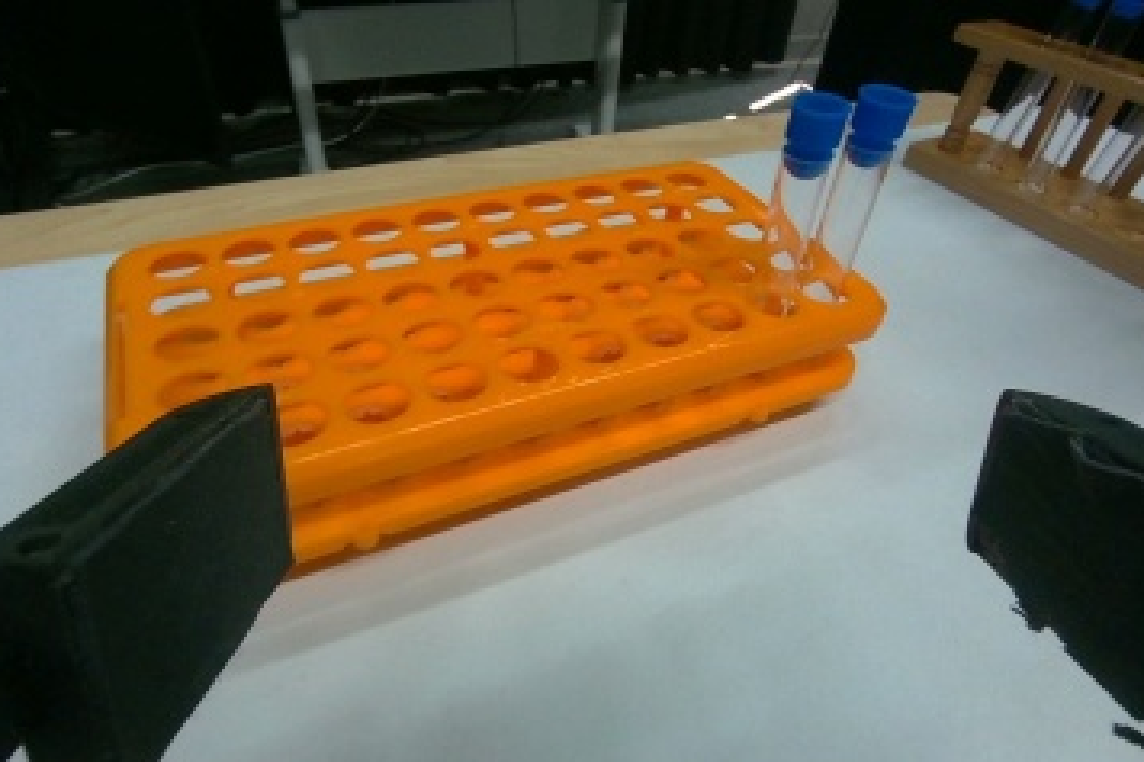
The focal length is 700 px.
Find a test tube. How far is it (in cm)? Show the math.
Location: (885, 104)
Opposite edges: (820, 274), (891, 87)
Size in the image = sqrt((891 - 820)^2 + (274 - 87)^2) = 200 px
Actual size: about 5.9 cm
Distance from the camera = focal length * actual size / size in the image = 700 * 5.9 / 200 = 20.6 cm
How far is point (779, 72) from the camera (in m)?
2.56
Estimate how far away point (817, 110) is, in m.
0.19
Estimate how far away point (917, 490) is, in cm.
24.3
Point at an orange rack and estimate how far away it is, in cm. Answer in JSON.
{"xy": [502, 339], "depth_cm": 21.3}
